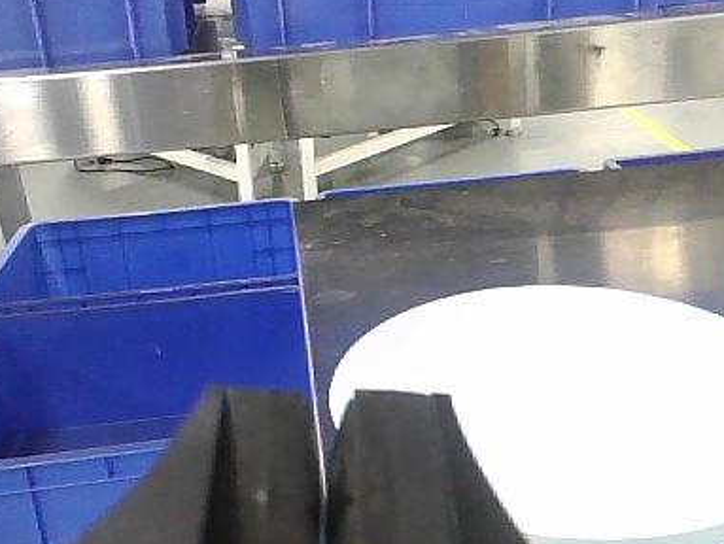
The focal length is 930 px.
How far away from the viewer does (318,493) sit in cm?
9.9

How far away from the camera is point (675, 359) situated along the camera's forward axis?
1.366 ft

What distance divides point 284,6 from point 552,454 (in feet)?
1.395

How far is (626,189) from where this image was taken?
0.631 m

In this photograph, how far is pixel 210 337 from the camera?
117.4 cm

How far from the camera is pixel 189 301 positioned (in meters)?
1.154

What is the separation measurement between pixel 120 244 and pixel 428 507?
141.9 centimetres

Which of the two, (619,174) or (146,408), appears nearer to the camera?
(619,174)

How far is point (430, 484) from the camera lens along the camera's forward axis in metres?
0.094

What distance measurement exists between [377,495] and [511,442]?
294mm

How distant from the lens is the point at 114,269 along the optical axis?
1466 millimetres

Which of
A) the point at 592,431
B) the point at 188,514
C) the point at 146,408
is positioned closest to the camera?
the point at 188,514

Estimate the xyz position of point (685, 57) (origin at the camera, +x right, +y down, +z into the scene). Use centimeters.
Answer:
(21.9, -14.6, 65.0)

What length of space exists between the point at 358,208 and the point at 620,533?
37.5 cm

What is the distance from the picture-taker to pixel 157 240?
1.461 metres

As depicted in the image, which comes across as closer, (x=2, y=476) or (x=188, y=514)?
(x=188, y=514)

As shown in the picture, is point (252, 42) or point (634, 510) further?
point (252, 42)

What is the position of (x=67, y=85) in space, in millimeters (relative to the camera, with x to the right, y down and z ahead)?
(-200, -127, 619)

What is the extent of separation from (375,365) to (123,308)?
0.797m

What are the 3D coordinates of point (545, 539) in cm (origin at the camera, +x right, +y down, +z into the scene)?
(5.7, 8.4, 30.2)

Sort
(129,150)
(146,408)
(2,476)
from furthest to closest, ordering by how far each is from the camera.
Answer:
(146,408) → (2,476) → (129,150)

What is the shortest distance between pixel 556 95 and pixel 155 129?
278 millimetres

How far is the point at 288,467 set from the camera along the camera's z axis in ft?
0.328
